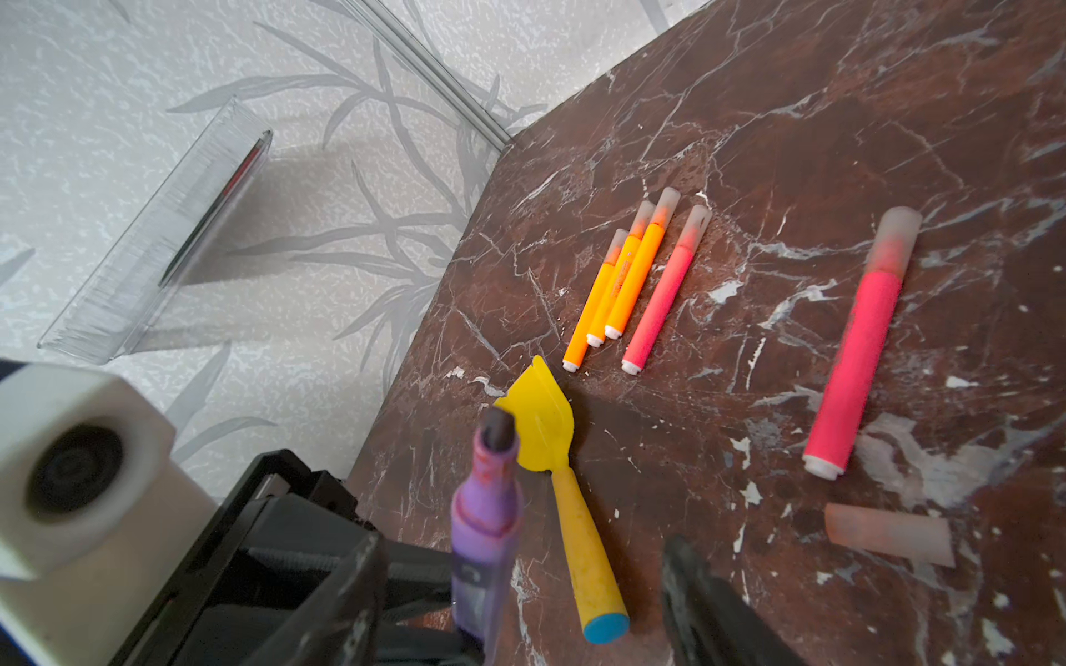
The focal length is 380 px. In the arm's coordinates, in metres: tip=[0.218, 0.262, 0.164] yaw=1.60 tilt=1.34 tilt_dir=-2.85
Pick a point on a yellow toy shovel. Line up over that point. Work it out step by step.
Yellow toy shovel: pixel (534, 398)
Going straight down, the gripper lands at: (514, 550)
Gap right in the picture ≈ -0.119 m, ignoring height (the point only appears right of the landing spot because of the viewpoint)
Gap up in the picture ≈ 0.164 m
Picture right, in the arm's axes = (cos(yaw), sin(yaw)) = (cos(1.60), sin(1.60)) = (-0.029, 1.000)
Picture up, in the arm's axes = (-sin(yaw), cos(yaw)) = (-1.000, -0.029)
Move = gap right × picture right + gap up × picture up = -0.119 × (-0.029, 1.000) + 0.164 × (-1.000, -0.029) = (-0.161, -0.124) m
New position = tip + move = (0.218, 0.262) + (-0.161, -0.124) = (0.057, 0.138) m
Distance to move = √((-0.161)² + (-0.124)²) = 0.203 m
Lined up before moving (within 0.02 m)? 0.203 ≥ 0.02, so no
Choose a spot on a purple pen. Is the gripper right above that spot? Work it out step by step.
Purple pen: pixel (486, 503)
Going straight down, the gripper lands at: (514, 550)
Gap right in the picture ≈ 0.014 m, ignoring height (the point only appears left of the landing spot because of the viewpoint)
Gap up in the picture ≈ 0.002 m
Picture right, in the arm's axes = (cos(yaw), sin(yaw)) = (cos(1.60), sin(1.60)) = (-0.029, 1.000)
Picture up, in the arm's axes = (-sin(yaw), cos(yaw)) = (-1.000, -0.029)
Move = gap right × picture right + gap up × picture up = 0.014 × (-0.029, 1.000) + 0.002 × (-1.000, -0.029) = (-0.002, 0.014) m
New position = tip + move = (0.218, 0.262) + (-0.002, 0.014) = (0.216, 0.276) m
Distance to move = √((-0.002)² + 0.014²) = 0.014 m
Lined up (within 0.02 m)? 0.014 < 0.02, so yes
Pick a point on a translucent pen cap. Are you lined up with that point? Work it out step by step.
Translucent pen cap: pixel (897, 230)
Going straight down, the gripper lands at: (514, 550)
Gap right in the picture ≈ 0.131 m
Gap up in the picture ≈ 0.135 m
Picture right, in the arm's axes = (cos(yaw), sin(yaw)) = (cos(1.60), sin(1.60)) = (-0.029, 1.000)
Picture up, in the arm's axes = (-sin(yaw), cos(yaw)) = (-1.000, -0.029)
Move = gap right × picture right + gap up × picture up = 0.131 × (-0.029, 1.000) + 0.135 × (-1.000, -0.029) = (-0.139, 0.127) m
New position = tip + move = (0.218, 0.262) + (-0.139, 0.127) = (0.079, 0.389) m
Distance to move = √((-0.139)² + 0.127²) = 0.188 m
Lined up (within 0.02 m)? 0.188 ≥ 0.02, so no
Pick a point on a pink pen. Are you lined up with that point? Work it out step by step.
Pink pen: pixel (827, 452)
Going straight down, the gripper lands at: (514, 550)
Gap right in the picture ≈ 0.058 m
Gap up in the picture ≈ 0.051 m
Picture right, in the arm's axes = (cos(yaw), sin(yaw)) = (cos(1.60), sin(1.60)) = (-0.029, 1.000)
Picture up, in the arm's axes = (-sin(yaw), cos(yaw)) = (-1.000, -0.029)
Move = gap right × picture right + gap up × picture up = 0.058 × (-0.029, 1.000) + 0.051 × (-1.000, -0.029) = (-0.053, 0.057) m
New position = tip + move = (0.218, 0.262) + (-0.053, 0.057) = (0.165, 0.319) m
Distance to move = √((-0.053)² + 0.057²) = 0.078 m
Lined up (within 0.02 m)? 0.078 ≥ 0.02, so no
